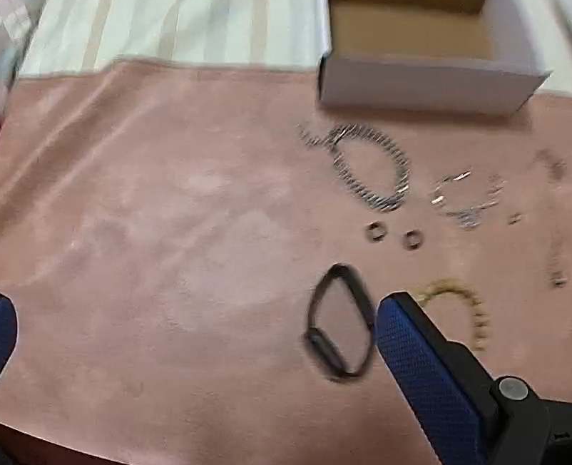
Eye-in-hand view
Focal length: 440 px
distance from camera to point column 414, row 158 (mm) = 337
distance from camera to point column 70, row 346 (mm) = 293
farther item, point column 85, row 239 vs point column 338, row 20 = point column 338, row 20
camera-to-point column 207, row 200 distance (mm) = 324
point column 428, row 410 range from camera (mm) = 94
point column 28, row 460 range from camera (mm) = 268
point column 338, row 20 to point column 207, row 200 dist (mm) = 203
